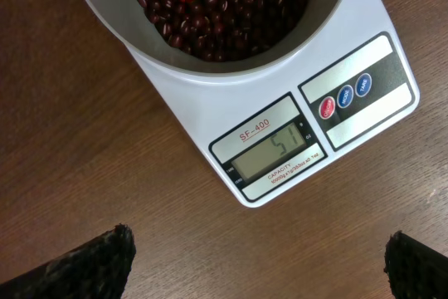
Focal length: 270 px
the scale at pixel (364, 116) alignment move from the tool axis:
right: 7 cm; up: 1 cm
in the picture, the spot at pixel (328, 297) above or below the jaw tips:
below
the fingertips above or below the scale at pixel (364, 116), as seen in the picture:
below
